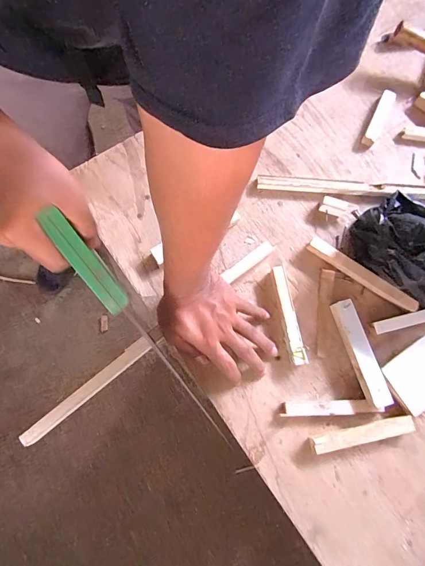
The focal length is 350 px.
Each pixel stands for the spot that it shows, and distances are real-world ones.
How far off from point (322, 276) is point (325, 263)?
21 millimetres

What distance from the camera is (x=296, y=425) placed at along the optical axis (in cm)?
47.4

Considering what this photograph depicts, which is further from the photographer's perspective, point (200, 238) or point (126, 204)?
point (126, 204)

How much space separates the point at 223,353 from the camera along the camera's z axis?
1.497 ft

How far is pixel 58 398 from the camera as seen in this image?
1112 millimetres

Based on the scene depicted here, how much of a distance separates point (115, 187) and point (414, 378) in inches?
20.42

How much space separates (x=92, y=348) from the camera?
1.160m

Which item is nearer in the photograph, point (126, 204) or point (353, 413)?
point (353, 413)

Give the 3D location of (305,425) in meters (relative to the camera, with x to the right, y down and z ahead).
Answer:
(0.126, 0.193, 0.475)

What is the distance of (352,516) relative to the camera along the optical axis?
45.3 cm

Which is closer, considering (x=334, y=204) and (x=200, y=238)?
(x=200, y=238)

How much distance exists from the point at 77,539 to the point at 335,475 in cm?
92.9

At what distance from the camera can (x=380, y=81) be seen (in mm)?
615

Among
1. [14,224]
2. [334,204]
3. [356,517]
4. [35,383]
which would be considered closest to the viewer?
[14,224]

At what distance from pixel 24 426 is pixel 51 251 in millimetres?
994

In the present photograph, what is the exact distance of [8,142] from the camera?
0.306 meters

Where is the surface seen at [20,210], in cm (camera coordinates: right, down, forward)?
(-16.3, -6.2, 29.6)

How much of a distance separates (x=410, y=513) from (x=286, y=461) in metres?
0.172

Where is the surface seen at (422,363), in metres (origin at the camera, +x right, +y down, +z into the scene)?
(0.295, 0.113, 0.490)

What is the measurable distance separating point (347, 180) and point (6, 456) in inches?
45.49

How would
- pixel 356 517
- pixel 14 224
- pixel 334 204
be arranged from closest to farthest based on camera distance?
pixel 14 224
pixel 356 517
pixel 334 204

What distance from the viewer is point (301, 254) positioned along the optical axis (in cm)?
53.8

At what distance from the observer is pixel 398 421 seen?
475mm
